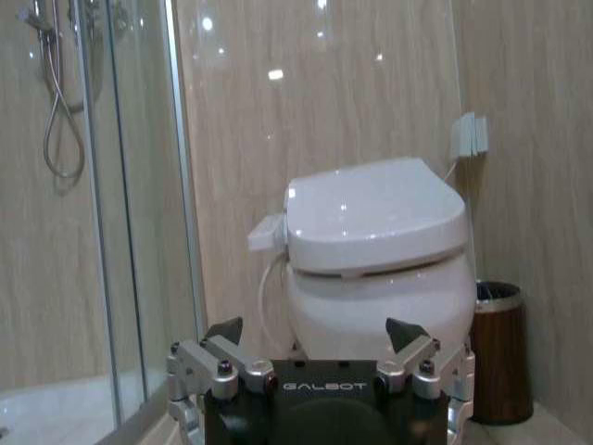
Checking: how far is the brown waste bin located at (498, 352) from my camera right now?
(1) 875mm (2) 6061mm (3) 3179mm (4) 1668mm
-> (1)
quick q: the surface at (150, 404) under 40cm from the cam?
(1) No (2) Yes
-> (1)
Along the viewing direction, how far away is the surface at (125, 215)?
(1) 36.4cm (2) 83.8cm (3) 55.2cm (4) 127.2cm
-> (2)
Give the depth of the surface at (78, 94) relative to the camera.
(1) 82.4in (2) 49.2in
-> (2)
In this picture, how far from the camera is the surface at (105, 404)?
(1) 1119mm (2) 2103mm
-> (1)
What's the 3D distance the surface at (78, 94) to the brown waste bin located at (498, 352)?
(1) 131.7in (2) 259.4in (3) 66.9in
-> (3)
